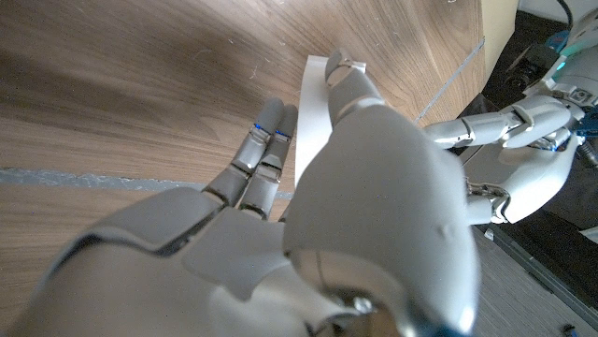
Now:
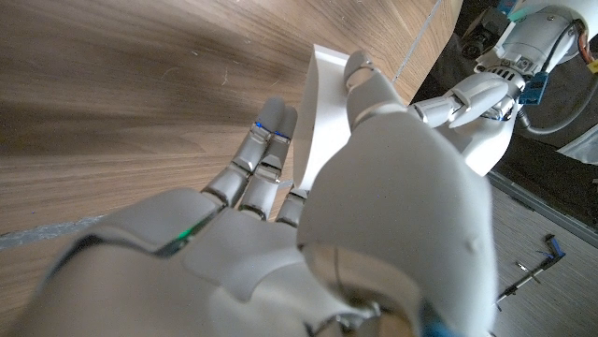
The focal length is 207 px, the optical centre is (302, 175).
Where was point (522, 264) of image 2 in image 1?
out of view
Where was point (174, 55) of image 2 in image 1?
[210, 38]
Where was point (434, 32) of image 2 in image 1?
[465, 82]
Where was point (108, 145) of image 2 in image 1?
[129, 107]
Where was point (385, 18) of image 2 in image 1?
[418, 56]
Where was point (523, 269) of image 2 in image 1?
out of view
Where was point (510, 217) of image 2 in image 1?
[525, 295]
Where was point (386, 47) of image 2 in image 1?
[415, 84]
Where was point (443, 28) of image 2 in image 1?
[474, 81]
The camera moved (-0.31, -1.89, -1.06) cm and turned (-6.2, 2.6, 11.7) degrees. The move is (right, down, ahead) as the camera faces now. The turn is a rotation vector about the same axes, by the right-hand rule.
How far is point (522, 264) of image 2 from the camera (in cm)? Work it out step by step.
Match in image 1: out of view, so can't triangulate
Estimated depth ≈ 164.5 cm
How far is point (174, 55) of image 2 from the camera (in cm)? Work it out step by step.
Match in image 1: (210, 38)
Lens distortion: small, but non-square pixels can throw off triangulation
Estimated depth ≈ 19.4 cm
